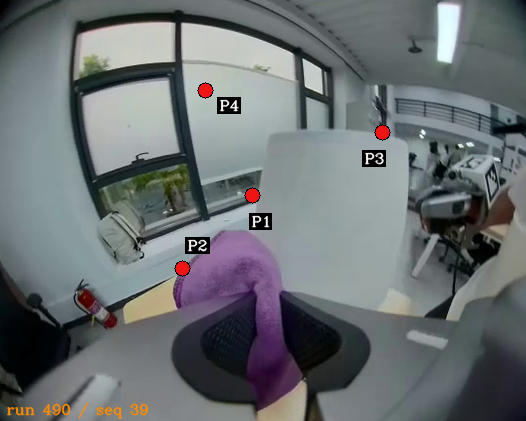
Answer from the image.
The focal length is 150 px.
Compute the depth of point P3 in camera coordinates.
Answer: Roughly 277 cm
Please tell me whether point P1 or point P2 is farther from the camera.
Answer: Point P1
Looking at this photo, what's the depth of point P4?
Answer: Roughly 116 cm
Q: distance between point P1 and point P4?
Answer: Roughly 131 cm
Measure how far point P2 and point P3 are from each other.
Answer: Roughly 469 cm
